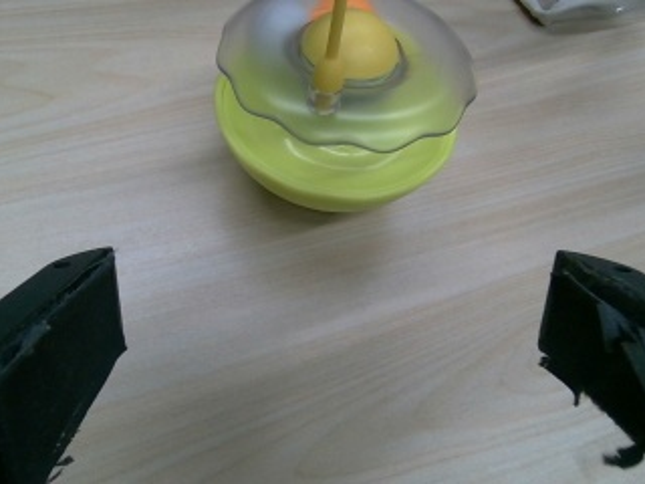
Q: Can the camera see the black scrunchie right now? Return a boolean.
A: False
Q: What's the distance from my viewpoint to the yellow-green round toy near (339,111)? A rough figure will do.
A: Around 0.13 m.
